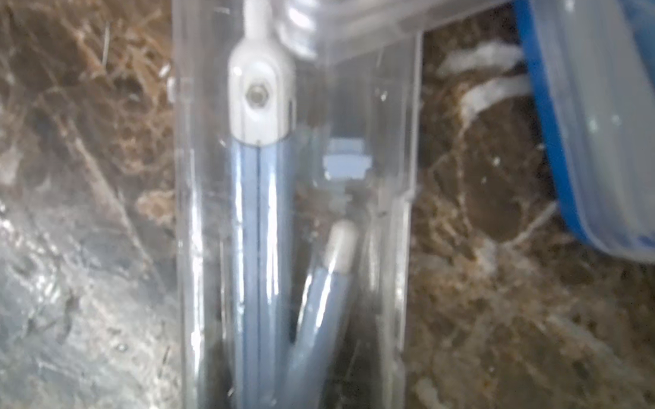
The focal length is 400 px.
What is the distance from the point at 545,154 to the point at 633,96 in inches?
0.70

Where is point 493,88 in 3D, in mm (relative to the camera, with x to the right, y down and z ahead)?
(35, -23, 92)

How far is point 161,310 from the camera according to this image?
89 mm

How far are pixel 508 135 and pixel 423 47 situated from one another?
26mm

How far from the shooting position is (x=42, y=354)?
87 mm

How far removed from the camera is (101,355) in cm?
8.8

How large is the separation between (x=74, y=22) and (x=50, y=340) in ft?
0.222

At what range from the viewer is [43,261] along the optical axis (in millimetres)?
85

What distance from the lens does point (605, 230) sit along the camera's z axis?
0.085 metres

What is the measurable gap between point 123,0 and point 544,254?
4.20 inches

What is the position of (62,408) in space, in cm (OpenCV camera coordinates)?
(-6.4, 4.6, 8.8)

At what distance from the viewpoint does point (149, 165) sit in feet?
0.282

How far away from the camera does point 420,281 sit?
0.093 meters

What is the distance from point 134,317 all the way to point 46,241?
26 mm

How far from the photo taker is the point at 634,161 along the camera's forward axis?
3.22 inches

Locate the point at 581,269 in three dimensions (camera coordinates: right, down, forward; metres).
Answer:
(0.057, 0.014, 0.097)

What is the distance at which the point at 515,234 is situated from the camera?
9.5cm

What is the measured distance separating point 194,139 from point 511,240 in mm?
75
